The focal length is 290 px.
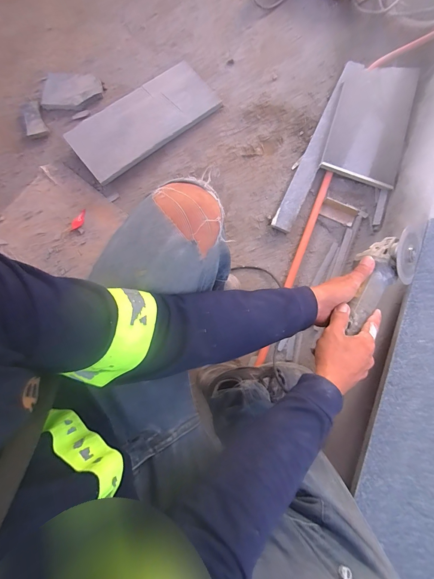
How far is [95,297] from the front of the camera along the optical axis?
29.0 cm

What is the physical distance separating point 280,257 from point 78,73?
859mm

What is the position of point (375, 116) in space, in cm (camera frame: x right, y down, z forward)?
(51.6, -56.5, 86.9)

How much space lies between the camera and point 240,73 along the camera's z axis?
87.6 cm

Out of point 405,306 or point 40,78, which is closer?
point 405,306

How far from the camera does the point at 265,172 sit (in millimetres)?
833

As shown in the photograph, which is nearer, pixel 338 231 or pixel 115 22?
pixel 338 231

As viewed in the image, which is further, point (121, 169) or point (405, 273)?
point (121, 169)

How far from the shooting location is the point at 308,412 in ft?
1.221

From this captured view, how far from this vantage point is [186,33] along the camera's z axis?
897 millimetres

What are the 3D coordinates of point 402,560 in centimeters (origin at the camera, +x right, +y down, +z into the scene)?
(30.3, 43.8, 48.3)

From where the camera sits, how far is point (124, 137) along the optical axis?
2.735 feet

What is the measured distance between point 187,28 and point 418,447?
1.299 m

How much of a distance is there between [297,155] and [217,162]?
0.796 feet

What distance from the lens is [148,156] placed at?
32.64 inches

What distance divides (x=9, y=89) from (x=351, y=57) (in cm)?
109.2

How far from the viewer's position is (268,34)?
893mm

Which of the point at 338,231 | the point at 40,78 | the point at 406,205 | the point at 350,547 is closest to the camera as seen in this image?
the point at 350,547

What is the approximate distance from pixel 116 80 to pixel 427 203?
3.166ft

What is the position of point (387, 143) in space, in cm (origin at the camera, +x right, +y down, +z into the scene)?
(55.5, -47.6, 87.2)

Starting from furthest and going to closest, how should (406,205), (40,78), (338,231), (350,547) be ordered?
1. (40,78)
2. (338,231)
3. (406,205)
4. (350,547)

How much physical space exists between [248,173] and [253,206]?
0.106 meters

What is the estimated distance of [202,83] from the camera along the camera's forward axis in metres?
0.868
